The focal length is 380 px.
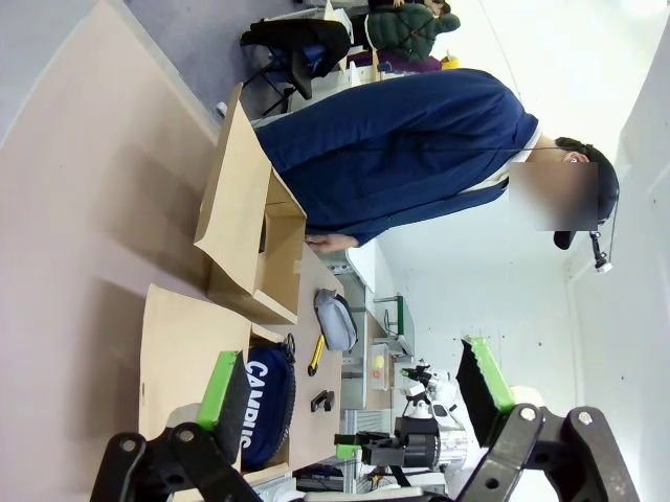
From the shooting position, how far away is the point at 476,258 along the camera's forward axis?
141.45 inches

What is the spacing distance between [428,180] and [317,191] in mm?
266

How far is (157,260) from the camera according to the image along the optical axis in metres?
0.476

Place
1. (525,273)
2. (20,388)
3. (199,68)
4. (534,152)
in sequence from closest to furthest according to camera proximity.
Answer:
(20,388), (534,152), (199,68), (525,273)

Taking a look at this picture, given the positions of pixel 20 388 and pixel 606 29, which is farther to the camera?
pixel 606 29

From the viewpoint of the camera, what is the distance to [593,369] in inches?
100.73

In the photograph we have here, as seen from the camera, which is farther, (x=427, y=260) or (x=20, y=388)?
(x=427, y=260)

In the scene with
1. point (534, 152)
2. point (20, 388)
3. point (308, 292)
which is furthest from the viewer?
point (308, 292)

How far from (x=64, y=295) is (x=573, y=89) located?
10.253 feet

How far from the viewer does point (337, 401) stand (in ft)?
3.941

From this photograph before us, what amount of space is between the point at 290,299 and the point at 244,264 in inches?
8.58

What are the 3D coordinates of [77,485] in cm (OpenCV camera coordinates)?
(-27.7, 24.7, 28.7)

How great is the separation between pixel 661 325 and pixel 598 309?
93.1 centimetres

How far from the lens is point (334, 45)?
1867 millimetres

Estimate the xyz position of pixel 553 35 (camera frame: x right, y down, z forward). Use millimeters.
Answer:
(1540, -1563, 2039)

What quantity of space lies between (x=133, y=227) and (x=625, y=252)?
3.041 metres

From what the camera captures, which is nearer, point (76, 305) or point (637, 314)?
point (76, 305)

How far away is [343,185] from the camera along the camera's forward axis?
34.70 inches

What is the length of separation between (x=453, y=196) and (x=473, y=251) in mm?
2847

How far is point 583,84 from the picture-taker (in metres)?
2.194

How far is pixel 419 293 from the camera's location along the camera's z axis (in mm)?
3685

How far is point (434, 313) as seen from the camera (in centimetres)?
353.5

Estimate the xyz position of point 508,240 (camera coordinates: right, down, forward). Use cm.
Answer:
(163.2, -15.6, 332.5)
